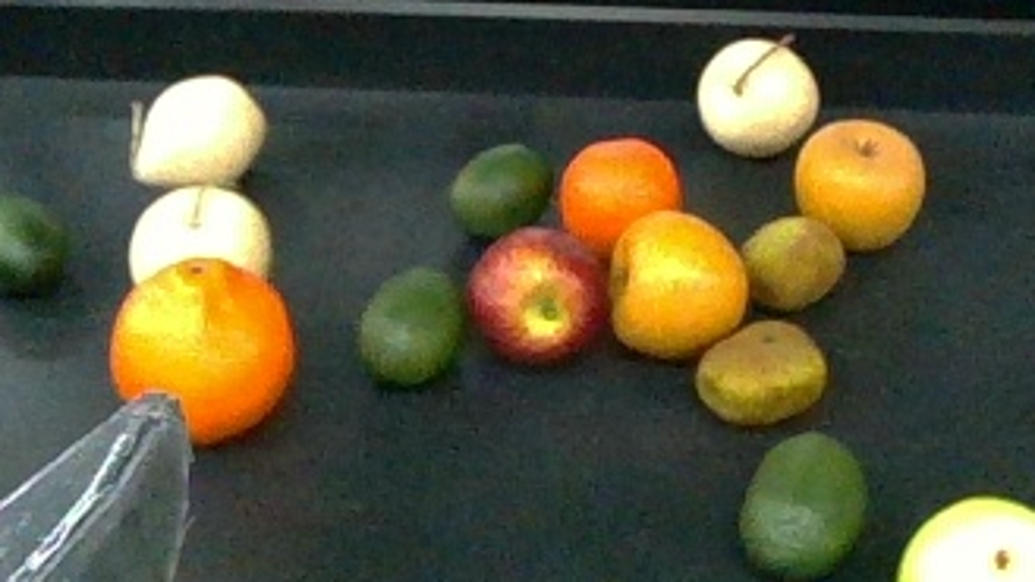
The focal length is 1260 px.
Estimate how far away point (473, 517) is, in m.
0.644
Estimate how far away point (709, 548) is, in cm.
62.4
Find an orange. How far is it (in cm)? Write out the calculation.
Pixel: (202, 335)
Edge pixels: (127, 296), (281, 394)
Size in the image = √((281 − 127)² + (394 − 296)²) = 183 px
Real size ≈ 9.7 cm
Distance = focal length × real size / size in the image = 1260 × 9.7 / 183 = 66.8 cm
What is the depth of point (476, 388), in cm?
73.0
